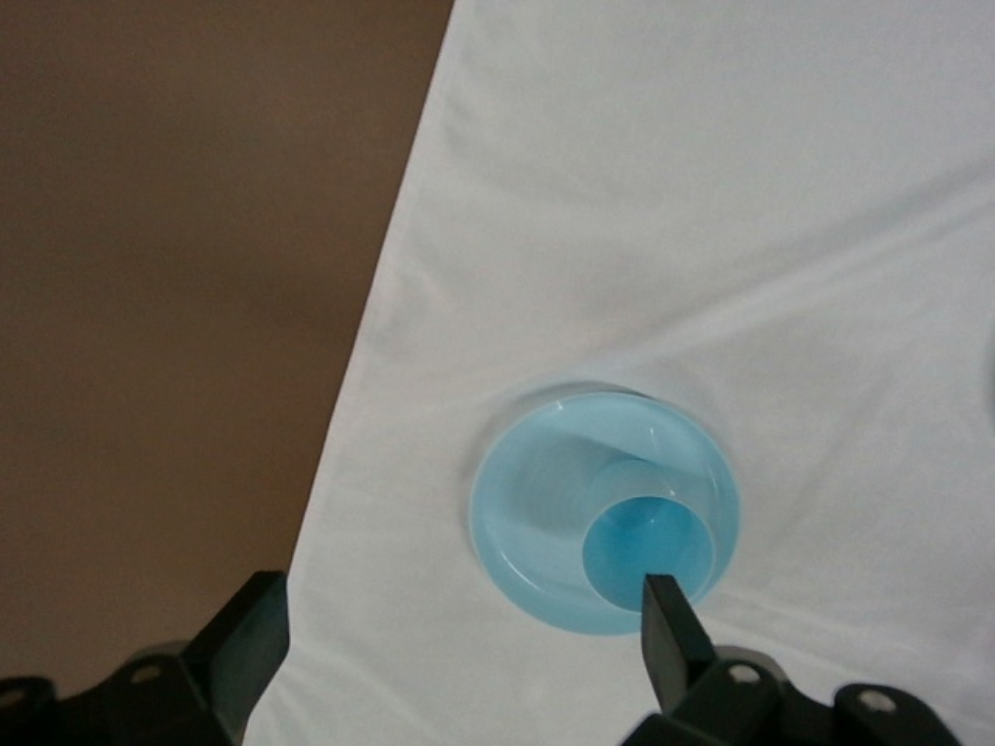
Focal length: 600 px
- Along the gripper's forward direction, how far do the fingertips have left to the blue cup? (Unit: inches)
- About 10.0 inches.
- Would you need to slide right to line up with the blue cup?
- Yep
